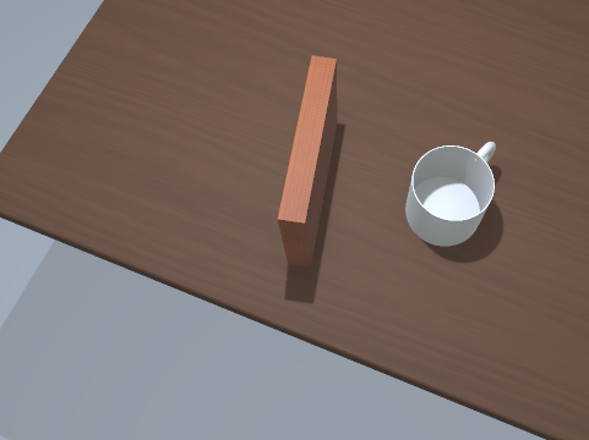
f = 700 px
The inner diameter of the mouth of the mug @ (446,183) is 8.3 centimeters.
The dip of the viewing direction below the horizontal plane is 68°.
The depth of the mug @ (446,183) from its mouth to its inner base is 7.7 centimeters.
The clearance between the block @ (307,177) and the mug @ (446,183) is 9.4 centimeters.
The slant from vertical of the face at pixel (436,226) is 0°.
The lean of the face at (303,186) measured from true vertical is 90°.
